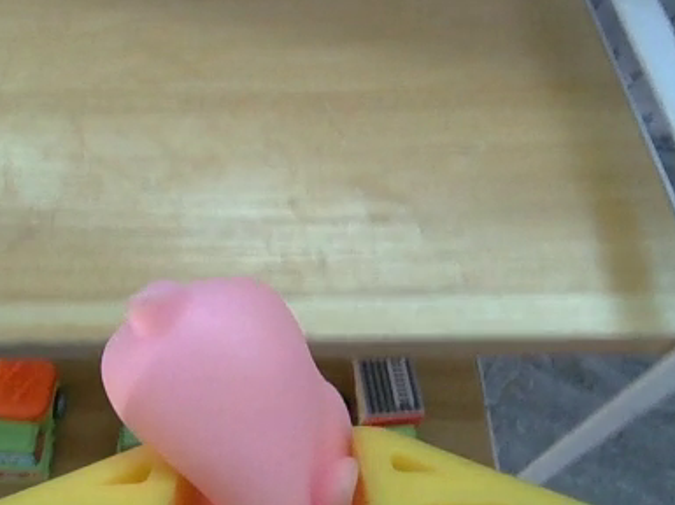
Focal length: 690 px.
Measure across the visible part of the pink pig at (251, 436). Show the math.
Real span: about 2.3 cm
Opposite edges: (175, 469), (342, 399)
Apparent span = sqrt((342 - 175)^2 + (469 - 399)^2) = 181 px
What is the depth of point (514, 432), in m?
0.474
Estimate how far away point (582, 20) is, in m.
0.212
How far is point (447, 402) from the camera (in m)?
0.320
